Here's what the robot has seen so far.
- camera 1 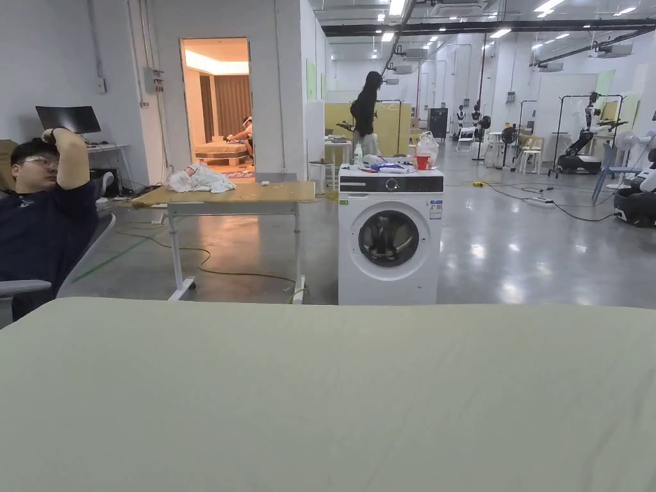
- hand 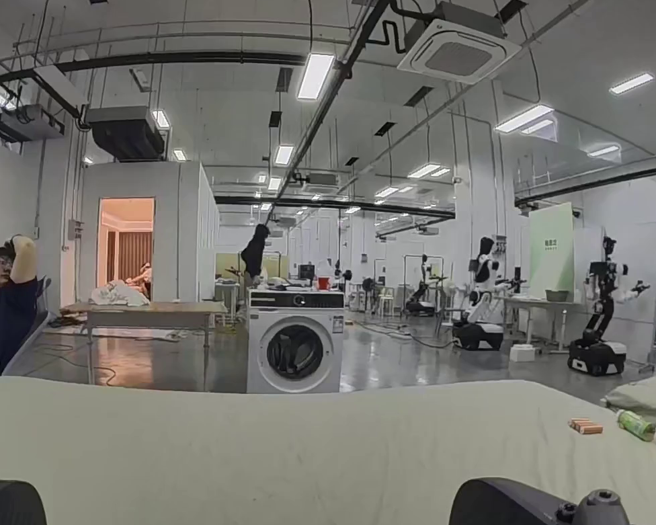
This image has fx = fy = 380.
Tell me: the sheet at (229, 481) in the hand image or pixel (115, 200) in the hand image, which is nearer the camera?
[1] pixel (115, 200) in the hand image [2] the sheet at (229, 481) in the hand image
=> [2]
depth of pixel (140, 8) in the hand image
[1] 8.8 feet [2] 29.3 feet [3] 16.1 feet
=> [3]
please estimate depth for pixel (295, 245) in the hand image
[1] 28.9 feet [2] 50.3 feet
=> [1]
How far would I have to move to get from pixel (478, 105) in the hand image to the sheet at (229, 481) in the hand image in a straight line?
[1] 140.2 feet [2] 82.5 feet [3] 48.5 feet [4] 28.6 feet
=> [4]
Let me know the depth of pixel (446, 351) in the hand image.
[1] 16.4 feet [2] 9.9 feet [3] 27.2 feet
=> [1]
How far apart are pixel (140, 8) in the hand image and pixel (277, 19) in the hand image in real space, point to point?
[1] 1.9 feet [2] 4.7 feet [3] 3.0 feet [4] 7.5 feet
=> [4]
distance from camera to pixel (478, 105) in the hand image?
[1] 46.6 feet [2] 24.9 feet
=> [2]
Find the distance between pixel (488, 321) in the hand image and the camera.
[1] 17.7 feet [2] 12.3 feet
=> [1]
